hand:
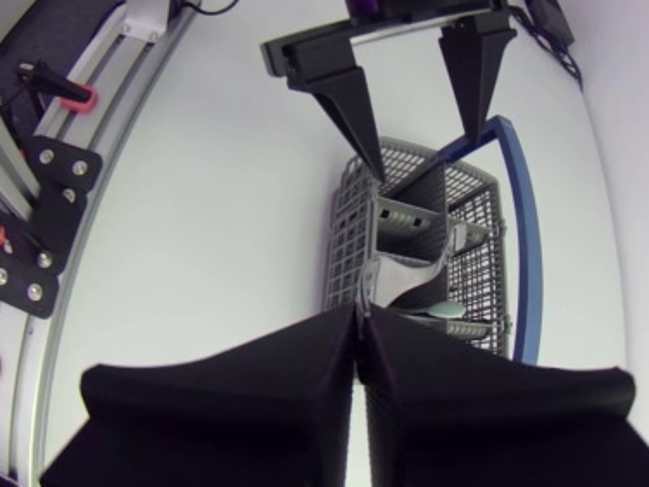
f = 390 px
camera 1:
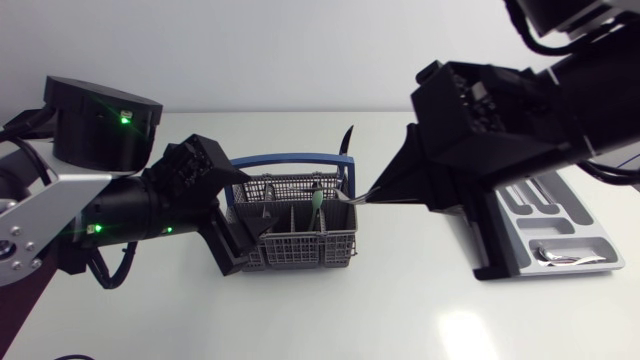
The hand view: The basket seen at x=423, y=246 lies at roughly 368 mm from the camera.
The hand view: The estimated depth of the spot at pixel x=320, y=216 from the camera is 437 mm.
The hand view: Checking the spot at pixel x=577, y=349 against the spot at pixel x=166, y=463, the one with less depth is the spot at pixel x=166, y=463.
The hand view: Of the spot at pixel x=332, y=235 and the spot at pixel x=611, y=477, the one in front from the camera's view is the spot at pixel x=611, y=477.
